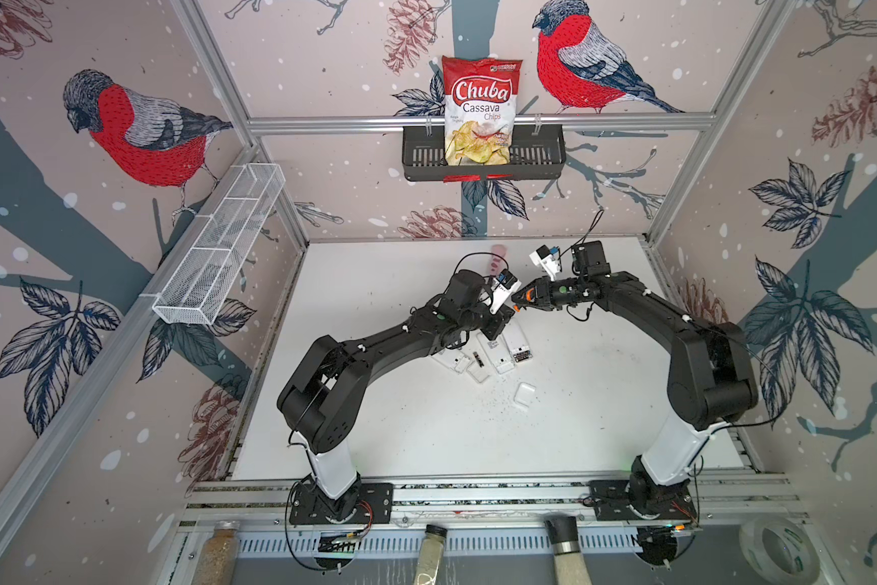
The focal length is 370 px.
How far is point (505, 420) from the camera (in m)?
0.858
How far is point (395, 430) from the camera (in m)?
0.847
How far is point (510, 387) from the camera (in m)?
0.908
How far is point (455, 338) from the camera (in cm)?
69.1
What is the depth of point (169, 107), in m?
0.731
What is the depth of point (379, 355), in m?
0.526
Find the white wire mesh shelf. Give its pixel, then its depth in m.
(195, 287), 0.720 m
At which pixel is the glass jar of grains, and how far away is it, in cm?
(219, 554), 65.8 cm
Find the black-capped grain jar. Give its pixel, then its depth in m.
(559, 527), 0.681 m
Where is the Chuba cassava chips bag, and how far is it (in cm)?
(480, 96), 84.1 cm
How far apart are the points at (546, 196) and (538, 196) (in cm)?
2.7
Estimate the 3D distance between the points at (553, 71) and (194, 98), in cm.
81.6
